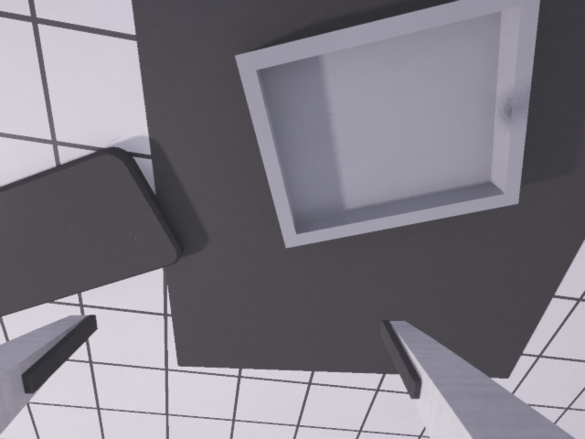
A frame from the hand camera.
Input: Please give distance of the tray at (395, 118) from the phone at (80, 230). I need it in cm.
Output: around 16.9 cm
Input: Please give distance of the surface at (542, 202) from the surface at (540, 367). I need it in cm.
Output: around 13.8 cm
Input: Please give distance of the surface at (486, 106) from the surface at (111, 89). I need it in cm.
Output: around 17.2 cm
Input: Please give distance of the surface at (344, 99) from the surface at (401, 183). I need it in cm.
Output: around 5.2 cm
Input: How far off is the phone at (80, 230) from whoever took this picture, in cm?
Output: around 17.2 cm
